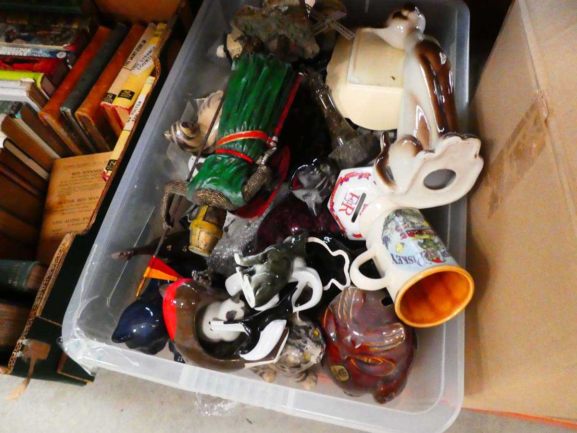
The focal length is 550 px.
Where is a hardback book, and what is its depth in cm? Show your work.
Pixel: (90, 82)
Opposite edges: (76, 130), (119, 23)
Apparent span = sqrt((119 - 76)**2 + (130 - 23)**2) = 115 px
Real span ~ 18.7 cm
Distance = focal length * real span / apparent span = 550 * 18.7 / 115 = 89.4 cm
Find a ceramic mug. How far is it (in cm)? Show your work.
Pixel: (412, 268)
Opposite edges: (367, 212), (453, 316)
Apparent span = sqrt((453 - 367)**2 + (316 - 212)**2) = 135 px
Real span ~ 13.5 cm
Distance = focal length * real span / apparent span = 550 * 13.5 / 135 = 55.0 cm
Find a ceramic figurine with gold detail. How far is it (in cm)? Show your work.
Pixel: (367, 344)
Opposite edges: (348, 288), (386, 401)
Apparent span = sqrt((386 - 348)**2 + (401 - 288)**2) = 119 px
Real span ~ 12.5 cm
Distance = focal length * real span / apparent span = 550 * 12.5 / 119 = 57.8 cm
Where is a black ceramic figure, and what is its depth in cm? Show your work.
Pixel: (262, 323)
Opposite edges: (237, 349), (295, 300)
Apparent span = sqrt((295 - 237)**2 + (349 - 300)**2) = 76 px
Real span ~ 7.9 cm
Distance = focal length * real span / apparent span = 550 * 7.9 / 76 = 57.2 cm
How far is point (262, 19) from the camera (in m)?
0.649
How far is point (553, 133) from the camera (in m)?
0.475
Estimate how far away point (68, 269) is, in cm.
75.2
